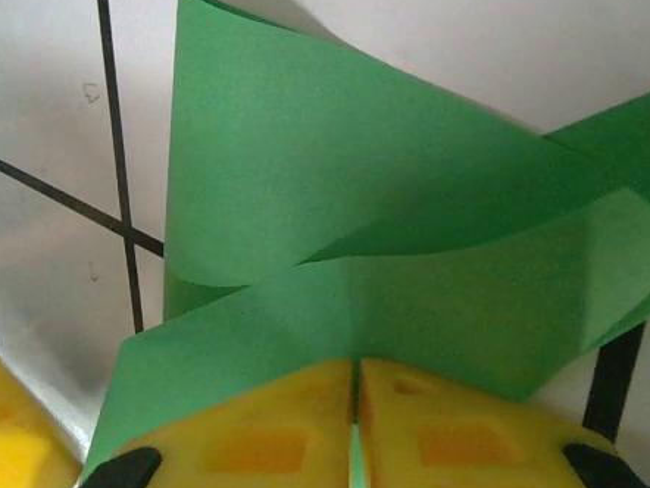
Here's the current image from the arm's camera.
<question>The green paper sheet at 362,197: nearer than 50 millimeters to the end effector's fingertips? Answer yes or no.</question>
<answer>Yes</answer>
